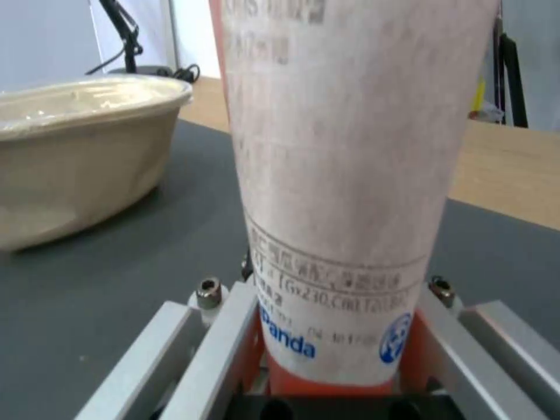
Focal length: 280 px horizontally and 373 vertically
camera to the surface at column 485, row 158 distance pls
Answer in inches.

about 12.8 in

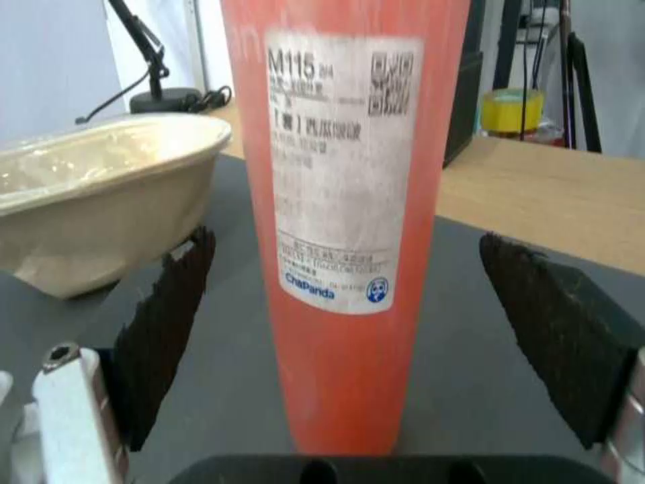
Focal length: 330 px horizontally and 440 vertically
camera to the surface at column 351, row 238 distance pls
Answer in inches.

about 3.6 in

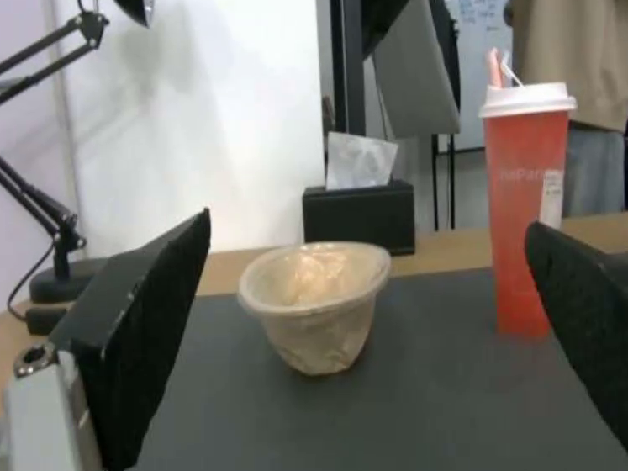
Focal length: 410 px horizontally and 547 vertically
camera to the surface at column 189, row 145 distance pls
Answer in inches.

about 33.8 in

